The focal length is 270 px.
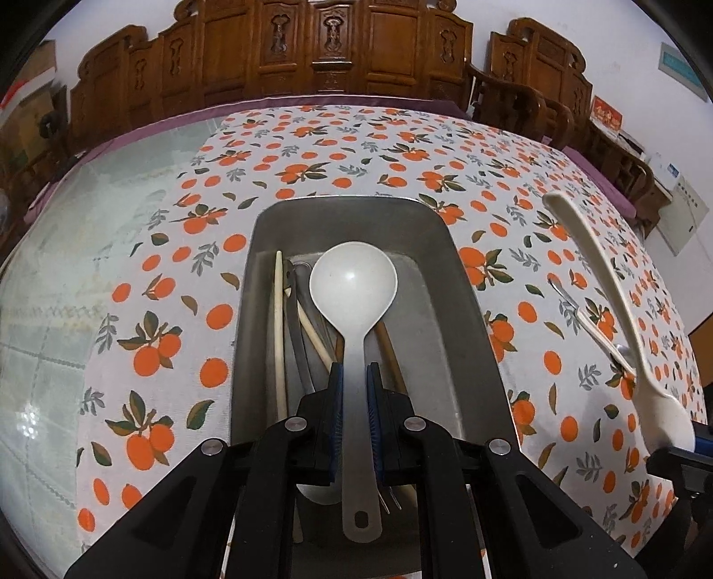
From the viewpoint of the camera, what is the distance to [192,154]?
32.5cm

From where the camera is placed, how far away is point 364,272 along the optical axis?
0.543ft

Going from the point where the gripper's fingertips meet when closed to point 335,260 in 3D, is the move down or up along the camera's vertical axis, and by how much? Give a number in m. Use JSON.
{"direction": "up", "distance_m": 0.061}

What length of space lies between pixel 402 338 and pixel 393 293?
35 millimetres

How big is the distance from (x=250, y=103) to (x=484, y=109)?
34.91 inches

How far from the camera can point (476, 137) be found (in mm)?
423

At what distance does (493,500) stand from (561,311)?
0.227 meters

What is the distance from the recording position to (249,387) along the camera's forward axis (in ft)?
0.407

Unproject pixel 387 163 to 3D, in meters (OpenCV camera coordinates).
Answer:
(0.040, -0.176, 0.313)

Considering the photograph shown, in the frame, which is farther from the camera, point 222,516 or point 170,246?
point 170,246

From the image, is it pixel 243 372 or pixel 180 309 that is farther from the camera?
pixel 180 309

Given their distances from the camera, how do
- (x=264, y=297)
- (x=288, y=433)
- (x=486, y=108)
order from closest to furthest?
(x=288, y=433)
(x=264, y=297)
(x=486, y=108)

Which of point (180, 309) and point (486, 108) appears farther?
point (486, 108)

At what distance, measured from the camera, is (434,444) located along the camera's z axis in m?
0.068

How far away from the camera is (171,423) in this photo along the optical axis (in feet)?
0.441

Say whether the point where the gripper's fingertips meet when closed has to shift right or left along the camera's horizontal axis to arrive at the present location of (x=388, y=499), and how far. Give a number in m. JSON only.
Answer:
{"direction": "right", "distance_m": 0.018}

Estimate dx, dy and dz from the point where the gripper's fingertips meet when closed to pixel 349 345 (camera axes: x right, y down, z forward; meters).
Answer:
(-0.003, -0.011, 0.018)

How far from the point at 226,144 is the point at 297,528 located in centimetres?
46.3

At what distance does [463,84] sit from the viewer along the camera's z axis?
33.05 inches

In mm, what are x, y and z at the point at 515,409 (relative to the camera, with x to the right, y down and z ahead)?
(110, 73, 156)

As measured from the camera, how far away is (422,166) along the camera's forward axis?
318 millimetres

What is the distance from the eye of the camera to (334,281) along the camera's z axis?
16.3 centimetres

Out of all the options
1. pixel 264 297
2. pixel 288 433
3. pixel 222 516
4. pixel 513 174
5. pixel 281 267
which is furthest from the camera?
pixel 513 174

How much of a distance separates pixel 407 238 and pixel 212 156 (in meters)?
0.317

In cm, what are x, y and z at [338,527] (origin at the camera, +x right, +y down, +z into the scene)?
(-1.0, 12.2, 11.2)

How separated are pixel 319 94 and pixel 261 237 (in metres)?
1.058

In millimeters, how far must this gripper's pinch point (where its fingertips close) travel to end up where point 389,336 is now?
55
